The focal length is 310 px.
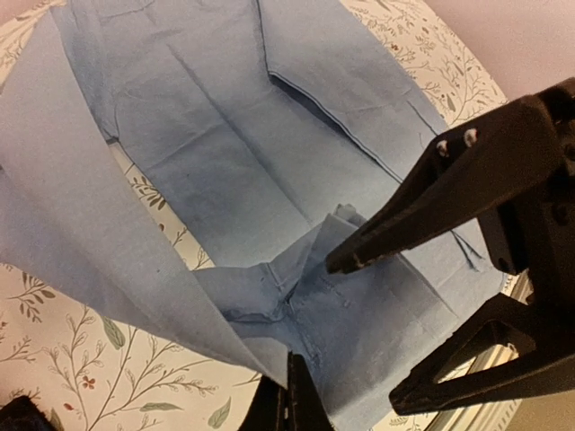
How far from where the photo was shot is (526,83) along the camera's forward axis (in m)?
0.45

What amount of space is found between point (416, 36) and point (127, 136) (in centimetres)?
46.5

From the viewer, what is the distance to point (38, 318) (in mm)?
185

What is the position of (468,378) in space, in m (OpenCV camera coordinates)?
(0.067, 0.061, 0.087)

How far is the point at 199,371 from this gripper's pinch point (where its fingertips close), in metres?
0.16

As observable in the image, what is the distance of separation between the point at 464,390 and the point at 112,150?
11.58 inches

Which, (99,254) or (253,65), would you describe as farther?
(253,65)

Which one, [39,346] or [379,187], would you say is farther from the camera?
[379,187]

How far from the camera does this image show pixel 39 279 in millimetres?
194

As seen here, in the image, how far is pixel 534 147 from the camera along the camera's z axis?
62 millimetres

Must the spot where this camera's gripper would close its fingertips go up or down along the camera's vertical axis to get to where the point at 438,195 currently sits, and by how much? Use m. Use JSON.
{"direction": "up", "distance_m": 0.056}

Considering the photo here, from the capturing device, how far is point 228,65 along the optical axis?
0.29 m

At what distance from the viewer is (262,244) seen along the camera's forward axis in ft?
0.84

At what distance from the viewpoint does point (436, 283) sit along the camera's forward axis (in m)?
0.29

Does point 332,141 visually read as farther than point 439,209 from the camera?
Yes

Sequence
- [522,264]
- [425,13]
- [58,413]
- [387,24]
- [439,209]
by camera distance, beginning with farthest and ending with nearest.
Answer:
[425,13]
[387,24]
[58,413]
[522,264]
[439,209]

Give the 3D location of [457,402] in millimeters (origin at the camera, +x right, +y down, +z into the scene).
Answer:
(61, 68, 82)

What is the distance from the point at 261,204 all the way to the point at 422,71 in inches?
13.14

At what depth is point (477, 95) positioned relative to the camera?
0.43 meters

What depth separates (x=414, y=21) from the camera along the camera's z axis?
44.1 cm

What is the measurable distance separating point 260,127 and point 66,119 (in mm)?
192

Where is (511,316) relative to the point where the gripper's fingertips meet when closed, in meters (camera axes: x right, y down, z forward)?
(0.099, -0.006, 0.010)

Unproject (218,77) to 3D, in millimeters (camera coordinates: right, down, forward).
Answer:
(-67, -137, 288)

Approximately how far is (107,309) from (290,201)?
18.2 centimetres

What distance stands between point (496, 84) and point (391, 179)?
1.345ft

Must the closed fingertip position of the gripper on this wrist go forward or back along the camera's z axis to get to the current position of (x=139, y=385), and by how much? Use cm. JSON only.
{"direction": "forward", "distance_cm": 10.3}

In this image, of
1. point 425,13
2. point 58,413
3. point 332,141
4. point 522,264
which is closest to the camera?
point 522,264
